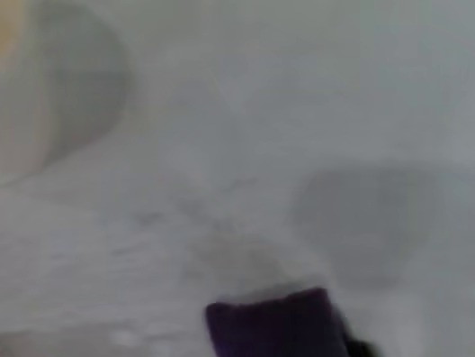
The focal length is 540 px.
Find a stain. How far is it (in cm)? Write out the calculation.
Location: (363, 215)
Edges: (294, 227), (430, 227)
Apparent size = 430 - 294 = 136 px
Actual size: about 5.8 cm
Depth = focal length * actual size / apparent size = 540 * 5.8 / 136 = 23.0 cm
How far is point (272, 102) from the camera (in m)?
0.238
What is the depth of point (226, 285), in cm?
22.6
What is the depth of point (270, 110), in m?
0.237
